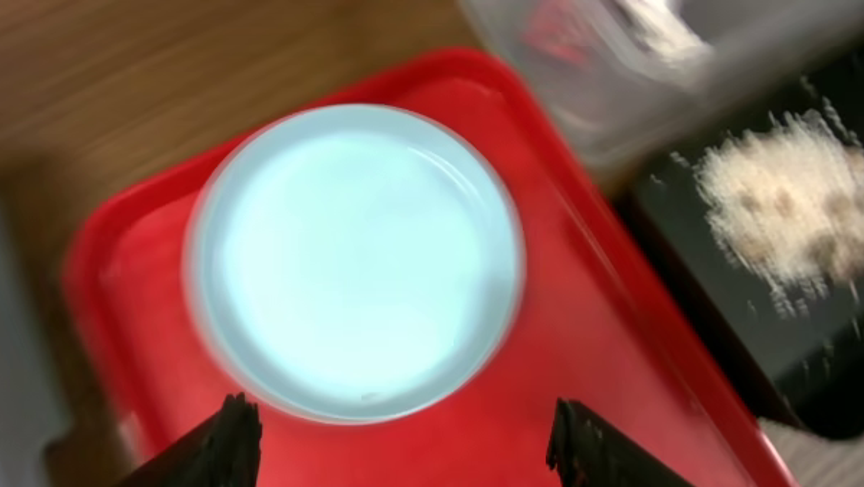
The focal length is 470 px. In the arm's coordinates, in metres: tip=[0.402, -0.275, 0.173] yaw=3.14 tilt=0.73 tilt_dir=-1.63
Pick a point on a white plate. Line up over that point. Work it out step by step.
White plate: at (354, 265)
Spot straight below the gripper: (390, 404)
Gap right in the image ≈ -0.023 m
Gap up in the image ≈ 0.079 m
Image right, in the arm's axes = (cos(yaw), sin(yaw)) = (cos(3.14), sin(3.14)) = (-1.000, 0.002)
Image up, in the arm's axes = (-sin(yaw), cos(yaw)) = (-0.002, -1.000)
Move = gap right · image right + gap up · image up = -0.023 · (-1.000, 0.002) + 0.079 · (-0.002, -1.000) = (0.023, -0.079) m
New position = tip + move = (0.402, -0.275) + (0.023, -0.079) = (0.425, -0.354) m
Distance to move = √(0.023² + (-0.079)²) = 0.082 m
Already lined up (within 0.02 m)? 0.082 ≥ 0.02, so no
